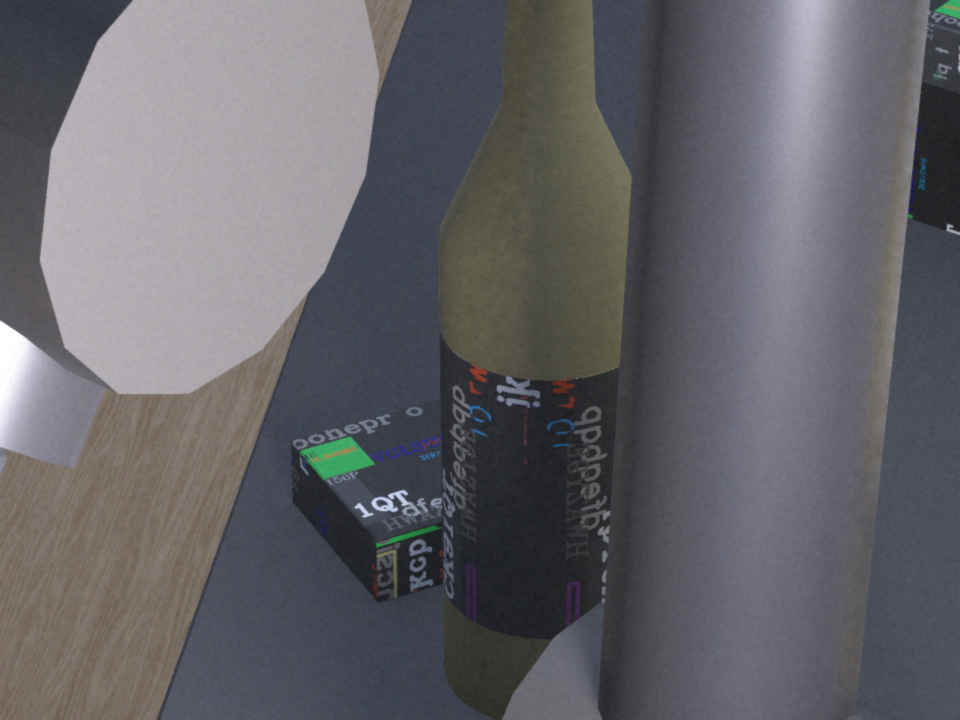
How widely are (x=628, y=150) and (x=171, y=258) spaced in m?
0.995

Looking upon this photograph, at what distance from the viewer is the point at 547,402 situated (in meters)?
1.266

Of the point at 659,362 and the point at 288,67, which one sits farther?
the point at 659,362

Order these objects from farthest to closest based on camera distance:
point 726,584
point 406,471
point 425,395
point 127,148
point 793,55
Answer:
1. point 425,395
2. point 406,471
3. point 726,584
4. point 793,55
5. point 127,148

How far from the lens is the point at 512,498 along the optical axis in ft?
4.231

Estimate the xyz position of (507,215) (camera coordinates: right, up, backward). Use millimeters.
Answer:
(9, 49, -1242)

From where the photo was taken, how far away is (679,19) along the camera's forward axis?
95.0cm

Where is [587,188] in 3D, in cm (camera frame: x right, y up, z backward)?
(3.6, 5.8, -124.0)

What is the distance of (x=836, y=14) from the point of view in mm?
935

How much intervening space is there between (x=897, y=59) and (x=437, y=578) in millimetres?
505

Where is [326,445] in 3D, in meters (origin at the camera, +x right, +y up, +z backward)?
(-0.060, -0.034, -1.445)

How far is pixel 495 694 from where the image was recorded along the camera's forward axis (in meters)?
1.339

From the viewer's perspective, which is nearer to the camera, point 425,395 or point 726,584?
point 726,584

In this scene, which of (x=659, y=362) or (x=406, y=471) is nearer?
(x=659, y=362)

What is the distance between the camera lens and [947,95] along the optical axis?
5.290ft

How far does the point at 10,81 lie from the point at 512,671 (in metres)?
0.661

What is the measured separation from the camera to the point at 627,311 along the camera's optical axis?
1.010m

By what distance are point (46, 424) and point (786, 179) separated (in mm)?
281

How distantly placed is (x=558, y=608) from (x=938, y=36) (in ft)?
1.337

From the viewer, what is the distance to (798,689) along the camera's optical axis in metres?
1.038

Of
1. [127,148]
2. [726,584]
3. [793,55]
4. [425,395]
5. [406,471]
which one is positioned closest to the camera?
[127,148]

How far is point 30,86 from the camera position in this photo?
695 mm

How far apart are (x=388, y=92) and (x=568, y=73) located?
543 mm
